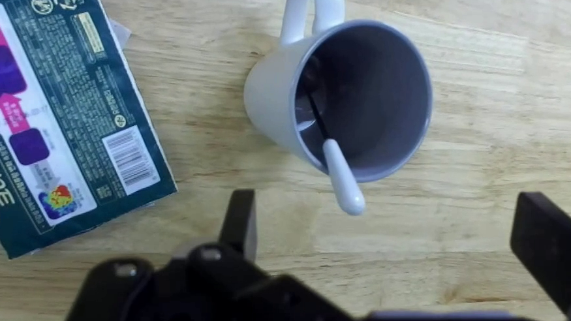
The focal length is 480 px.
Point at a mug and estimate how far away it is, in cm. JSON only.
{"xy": [351, 66], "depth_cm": 32.5}
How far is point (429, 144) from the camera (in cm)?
42.0
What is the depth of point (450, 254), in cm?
44.7
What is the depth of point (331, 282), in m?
0.407
